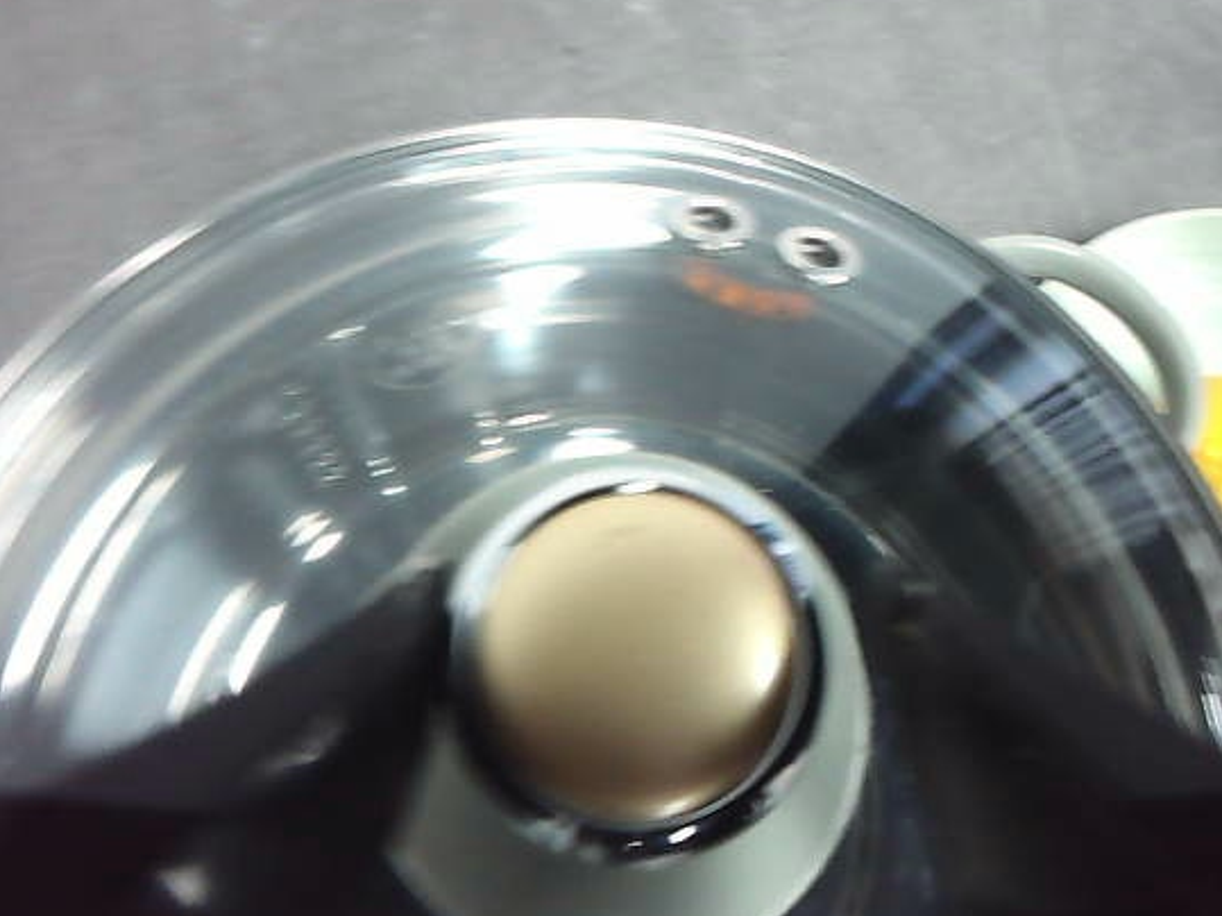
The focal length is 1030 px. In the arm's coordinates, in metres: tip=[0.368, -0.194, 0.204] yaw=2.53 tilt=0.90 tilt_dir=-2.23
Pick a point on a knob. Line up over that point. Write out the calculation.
Knob: pixel (635, 658)
Going straight down, the gripper lands at: (662, 592)
Error right in the picture ≈ -0.003 m
Error up in the picture ≈ -0.010 m
Picture right, in the arm's axes = (cos(yaw), sin(yaw)) = (cos(2.53), sin(2.53)) = (-0.819, 0.574)
Picture up, in the arm's axes = (-sin(yaw), cos(yaw)) = (-0.574, -0.819)
Move = error right * picture right + error up * picture up = -0.003 * (-0.819, 0.574) + (-0.010) * (-0.574, -0.819) = (0.008, 0.006) m
Target = tip + move = (0.368, -0.194) + (0.008, 0.006) = (0.376, -0.188) m
Distance to move = sqrt(0.008^2 + 0.006^2) = 0.010 m
Already lined up (within 0.02 m)? 0.010 < 0.02, so yes
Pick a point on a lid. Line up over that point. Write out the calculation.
Lid: pixel (490, 293)
Going straight down, the gripper lands at: (662, 592)
Error right in the picture ≈ -0.033 m
Error up in the picture ≈ 0.083 m
Picture right, in the arm's axes = (cos(yaw), sin(yaw)) = (cos(2.53), sin(2.53)) = (-0.819, 0.574)
Picture up, in the arm's axes = (-sin(yaw), cos(yaw)) = (-0.574, -0.819)
Move = error right * picture right + error up * picture up = -0.033 * (-0.819, 0.574) + 0.083 * (-0.574, -0.819) = (-0.021, -0.087) m
Target = tip + move = (0.368, -0.194) + (-0.021, -0.087) = (0.347, -0.281) m
Distance to move = sqrt((-0.021)^2 + (-0.087)^2) = 0.089 m
Already lined up (within 0.02 m)? 0.089 >= 0.02, so no
